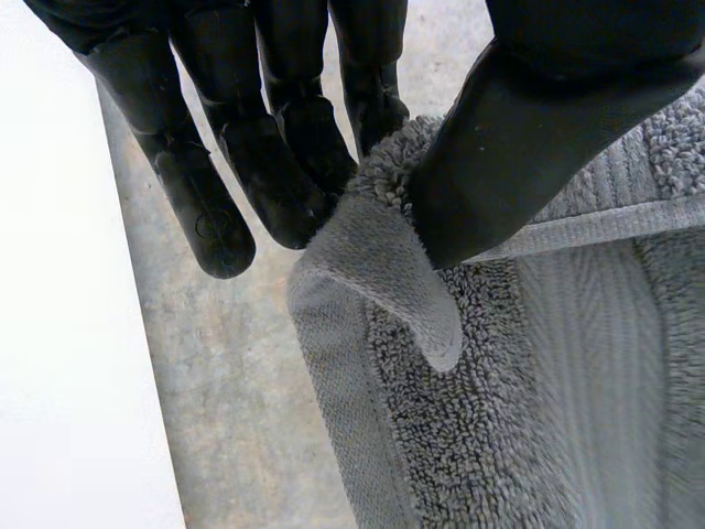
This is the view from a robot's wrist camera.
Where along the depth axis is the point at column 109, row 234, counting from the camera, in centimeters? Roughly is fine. I'd estimate 54 centimeters.
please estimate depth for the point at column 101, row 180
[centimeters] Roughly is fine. Estimated at 55 centimeters.
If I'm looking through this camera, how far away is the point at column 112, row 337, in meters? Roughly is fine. Estimated at 0.51 meters.
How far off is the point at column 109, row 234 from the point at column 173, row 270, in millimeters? ~93 millimeters
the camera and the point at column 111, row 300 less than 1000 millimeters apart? yes
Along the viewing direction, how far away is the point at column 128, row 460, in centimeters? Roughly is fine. The point at column 128, row 460 sits about 49 centimeters away.
